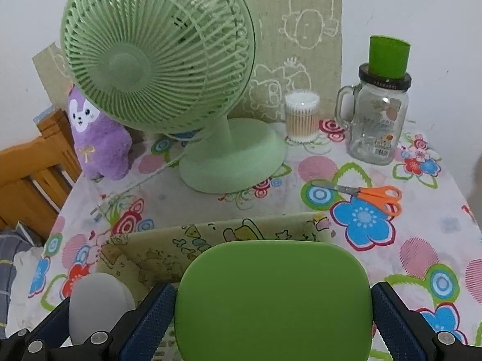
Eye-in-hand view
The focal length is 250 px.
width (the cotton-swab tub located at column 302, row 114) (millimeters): 51
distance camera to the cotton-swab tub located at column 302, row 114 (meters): 0.365
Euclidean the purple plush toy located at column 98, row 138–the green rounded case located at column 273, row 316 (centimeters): 41.9
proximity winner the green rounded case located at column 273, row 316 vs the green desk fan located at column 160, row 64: green rounded case
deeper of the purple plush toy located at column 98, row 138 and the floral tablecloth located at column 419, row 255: purple plush toy
